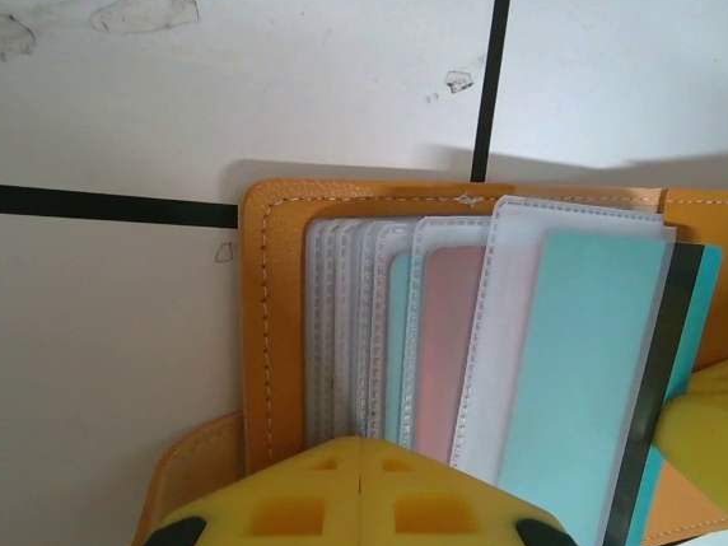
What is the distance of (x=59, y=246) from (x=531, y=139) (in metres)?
0.093

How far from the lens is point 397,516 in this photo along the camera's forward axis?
0.231 feet

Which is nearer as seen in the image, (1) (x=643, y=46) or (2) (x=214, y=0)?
(2) (x=214, y=0)

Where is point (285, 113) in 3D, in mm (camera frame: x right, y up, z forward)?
(-13, 27, 84)

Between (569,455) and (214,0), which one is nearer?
(214,0)

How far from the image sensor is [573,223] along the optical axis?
97 millimetres

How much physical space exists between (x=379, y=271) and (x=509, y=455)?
0.050 metres

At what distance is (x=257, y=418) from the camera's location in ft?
0.282

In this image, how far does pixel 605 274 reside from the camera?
10.3 centimetres

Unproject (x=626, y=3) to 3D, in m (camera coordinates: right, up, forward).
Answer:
(0.061, 0.062, 0.117)

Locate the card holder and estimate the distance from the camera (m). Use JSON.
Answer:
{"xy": [260, 327], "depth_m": 0.084}

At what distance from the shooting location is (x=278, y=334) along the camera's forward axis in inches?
3.33

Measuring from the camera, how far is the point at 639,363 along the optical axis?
0.114 m

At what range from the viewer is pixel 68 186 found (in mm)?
71

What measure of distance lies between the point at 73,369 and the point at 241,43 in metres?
0.057

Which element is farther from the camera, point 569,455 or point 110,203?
point 569,455

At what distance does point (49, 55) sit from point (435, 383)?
79mm

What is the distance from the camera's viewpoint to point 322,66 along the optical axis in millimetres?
86
